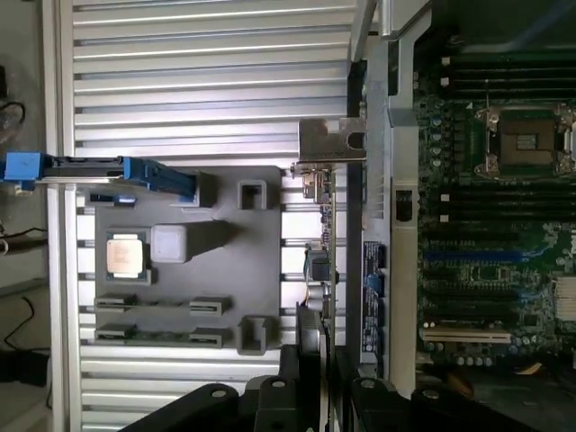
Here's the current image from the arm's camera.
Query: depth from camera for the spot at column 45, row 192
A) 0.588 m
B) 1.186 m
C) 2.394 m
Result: B) 1.186 m
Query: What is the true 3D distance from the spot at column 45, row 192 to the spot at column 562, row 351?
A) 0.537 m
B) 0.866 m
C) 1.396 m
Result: C) 1.396 m
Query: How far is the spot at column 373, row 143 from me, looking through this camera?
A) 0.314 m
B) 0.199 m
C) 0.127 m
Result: A) 0.314 m
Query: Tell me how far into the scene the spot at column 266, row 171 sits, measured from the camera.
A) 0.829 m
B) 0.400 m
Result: B) 0.400 m
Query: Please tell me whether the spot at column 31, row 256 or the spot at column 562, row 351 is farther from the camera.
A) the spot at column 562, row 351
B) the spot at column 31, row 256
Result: B) the spot at column 31, row 256
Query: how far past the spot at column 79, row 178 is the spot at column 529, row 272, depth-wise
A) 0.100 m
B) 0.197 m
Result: A) 0.100 m
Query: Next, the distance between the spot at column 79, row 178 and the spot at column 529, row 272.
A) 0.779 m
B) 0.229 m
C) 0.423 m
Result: C) 0.423 m
